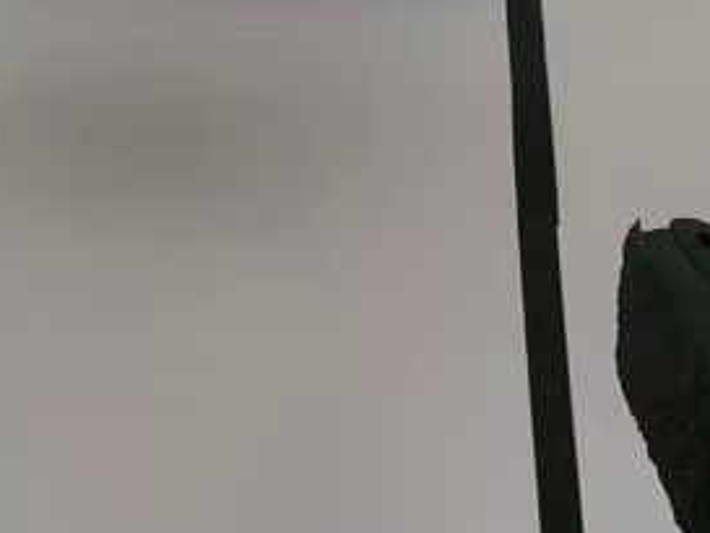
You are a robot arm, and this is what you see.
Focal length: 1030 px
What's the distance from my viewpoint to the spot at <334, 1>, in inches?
Its depth is about 20.0 inches.
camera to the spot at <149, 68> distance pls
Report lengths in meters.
Roughly 0.489 meters.
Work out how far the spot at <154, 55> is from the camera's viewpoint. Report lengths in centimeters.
Close to 49.2 centimeters.
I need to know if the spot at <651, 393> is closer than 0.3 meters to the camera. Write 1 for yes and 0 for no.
1
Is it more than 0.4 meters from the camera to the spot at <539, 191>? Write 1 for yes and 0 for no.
1
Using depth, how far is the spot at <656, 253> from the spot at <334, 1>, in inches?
15.1 inches
